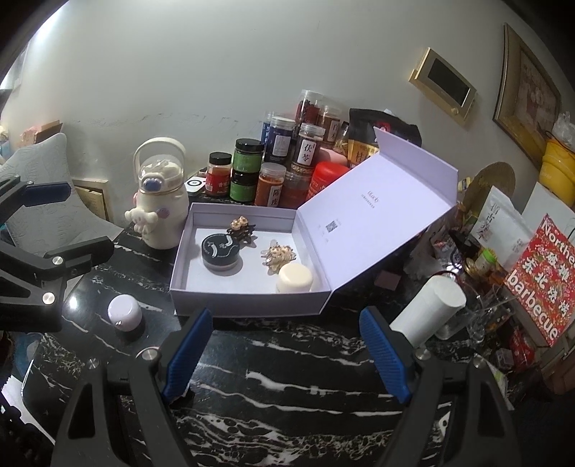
Quick one: depth of the surface at (371, 208)?
Answer:
approx. 33.9 cm
How much distance lies between the surface at (159, 316) and the surface at (371, 208), point to point?
Answer:
approx. 36.9 cm
How much distance lies between the surface at (301, 330) and the surface at (462, 332), point to point?
Answer:
approx. 38.8 cm
Quick one: depth of the surface at (174, 89)?
Answer:
approx. 50.1 cm
What is the distance between the camera and the surface at (301, 330)?
Answer:
approx. 31.4 cm
